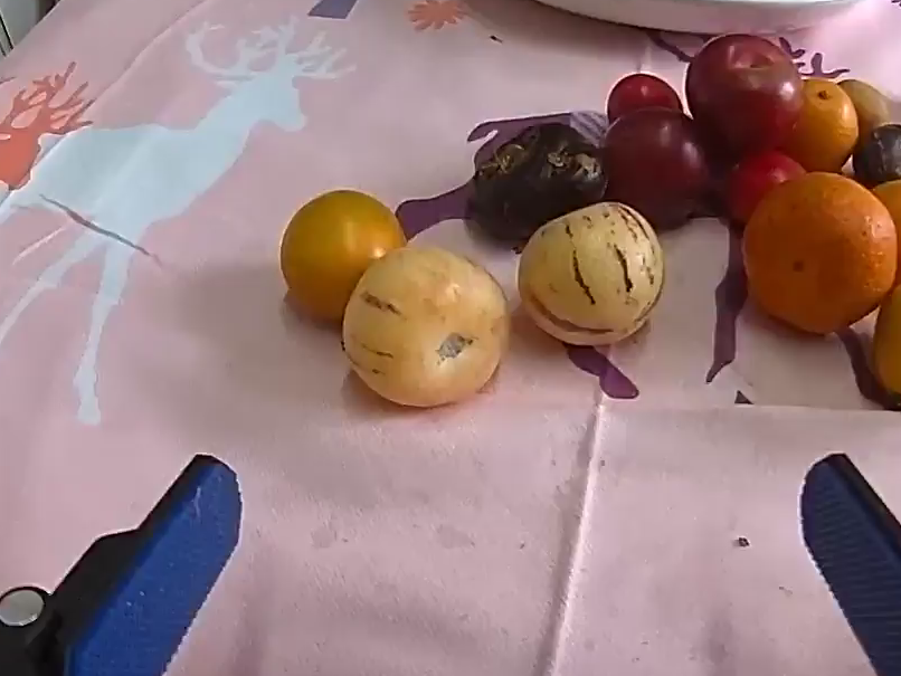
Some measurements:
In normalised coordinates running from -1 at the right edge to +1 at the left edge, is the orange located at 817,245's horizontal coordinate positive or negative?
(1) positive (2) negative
2
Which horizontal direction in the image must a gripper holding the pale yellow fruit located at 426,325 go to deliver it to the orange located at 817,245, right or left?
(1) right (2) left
1
